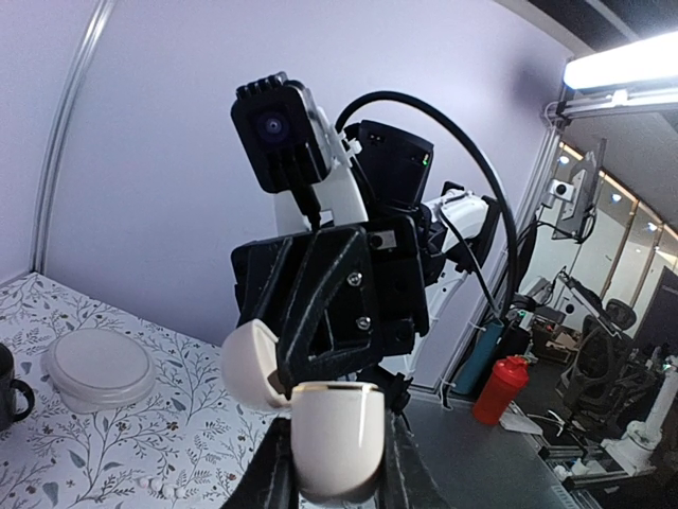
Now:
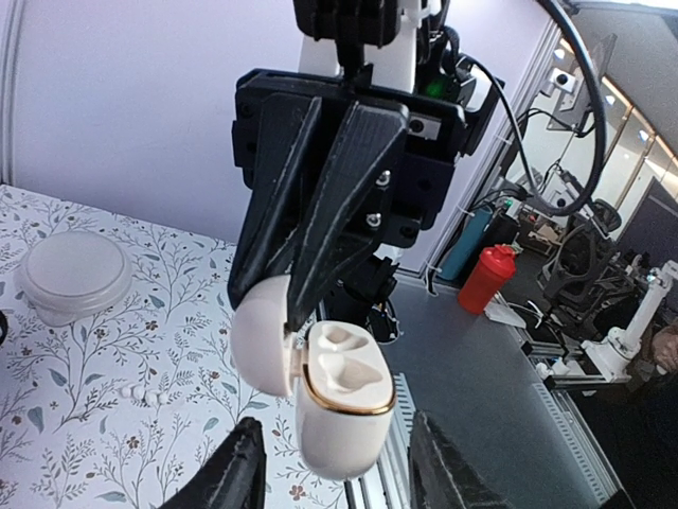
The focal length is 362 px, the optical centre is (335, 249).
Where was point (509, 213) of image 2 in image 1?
[521, 325]
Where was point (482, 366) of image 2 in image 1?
[498, 473]
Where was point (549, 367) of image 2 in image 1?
[567, 469]
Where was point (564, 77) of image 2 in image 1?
[562, 187]
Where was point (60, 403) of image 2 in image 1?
[77, 483]
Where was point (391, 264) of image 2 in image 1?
[404, 379]
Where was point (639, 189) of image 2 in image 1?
[652, 281]
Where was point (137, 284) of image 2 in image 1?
[160, 387]
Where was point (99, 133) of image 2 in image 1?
[131, 240]
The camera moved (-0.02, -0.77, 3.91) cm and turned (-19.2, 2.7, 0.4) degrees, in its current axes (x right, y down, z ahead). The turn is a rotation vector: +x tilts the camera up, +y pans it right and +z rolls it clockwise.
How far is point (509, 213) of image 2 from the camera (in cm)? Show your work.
In image 1: (521, 325)
Lens distortion: too large to triangulate
Depth by eye ≈ 85.3 cm
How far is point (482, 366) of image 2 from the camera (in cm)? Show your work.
In image 1: (498, 473)
Lens distortion: too large to triangulate
Depth by eye ≈ 64.5 cm
